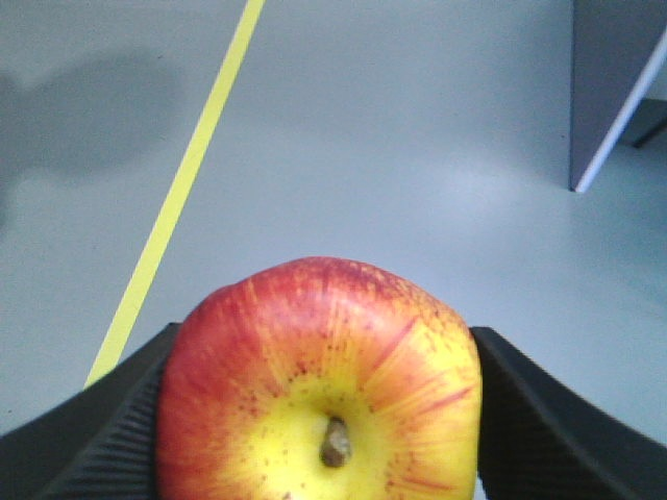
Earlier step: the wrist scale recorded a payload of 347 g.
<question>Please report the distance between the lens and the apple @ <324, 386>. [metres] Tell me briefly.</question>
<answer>Around 0.10 m.</answer>
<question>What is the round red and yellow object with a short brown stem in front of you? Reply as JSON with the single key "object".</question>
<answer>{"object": "apple"}</answer>
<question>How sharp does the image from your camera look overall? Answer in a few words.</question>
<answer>Somewhat soft and grainy</answer>
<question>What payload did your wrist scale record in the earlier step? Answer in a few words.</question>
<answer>347 g</answer>
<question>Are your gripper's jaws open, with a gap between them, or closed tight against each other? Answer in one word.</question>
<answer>Open</answer>
